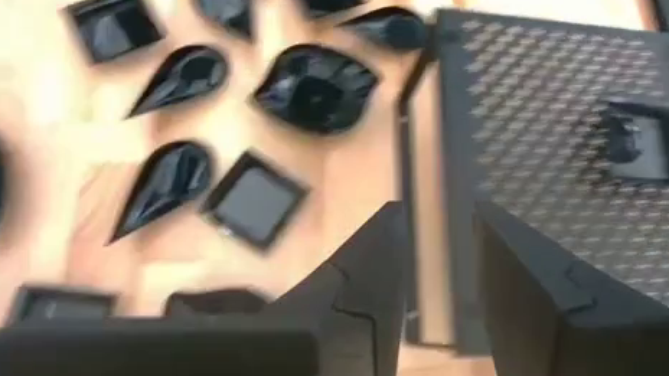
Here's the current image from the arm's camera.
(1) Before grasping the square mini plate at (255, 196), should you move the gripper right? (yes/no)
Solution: No.
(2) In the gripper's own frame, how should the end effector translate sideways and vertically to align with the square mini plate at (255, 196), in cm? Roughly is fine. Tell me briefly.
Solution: The gripper should go 12 centimetres left and 12 centimetres down.
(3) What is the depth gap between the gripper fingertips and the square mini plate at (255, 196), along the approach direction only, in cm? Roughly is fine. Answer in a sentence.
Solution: The remaining forward travel before the fingers are even with the square mini plate at (255, 196) is 24 centimetres.
